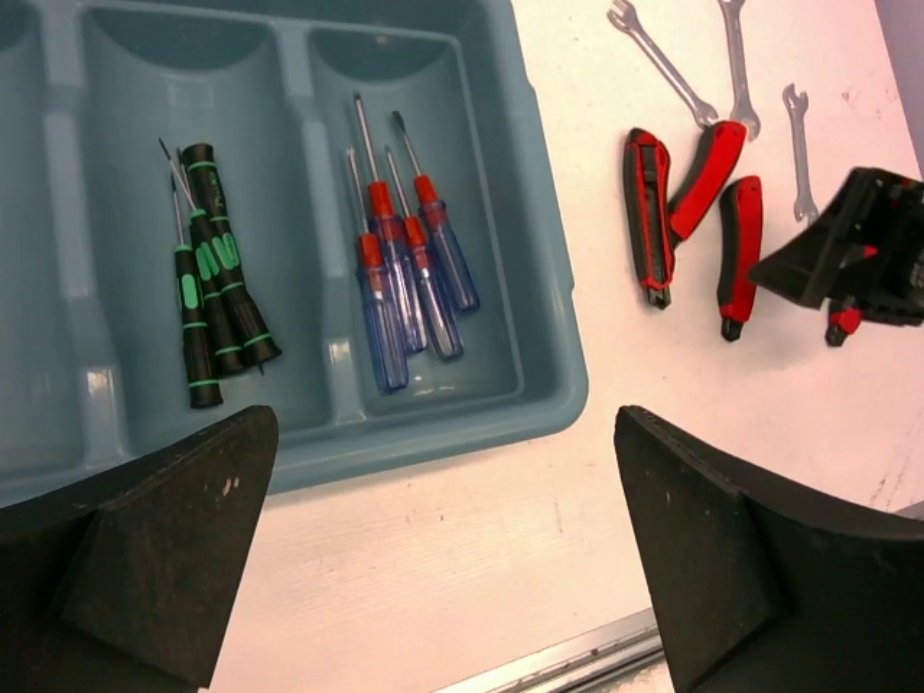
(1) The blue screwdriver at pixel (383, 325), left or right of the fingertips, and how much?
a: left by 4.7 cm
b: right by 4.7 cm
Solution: a
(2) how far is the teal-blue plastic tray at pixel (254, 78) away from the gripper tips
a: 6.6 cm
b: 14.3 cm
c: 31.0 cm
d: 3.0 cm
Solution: c
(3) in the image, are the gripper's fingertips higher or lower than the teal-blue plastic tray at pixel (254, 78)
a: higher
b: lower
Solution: b
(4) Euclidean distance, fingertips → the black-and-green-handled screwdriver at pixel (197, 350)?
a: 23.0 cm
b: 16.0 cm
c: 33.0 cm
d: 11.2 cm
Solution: a
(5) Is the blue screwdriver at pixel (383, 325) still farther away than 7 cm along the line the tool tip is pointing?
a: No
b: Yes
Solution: b
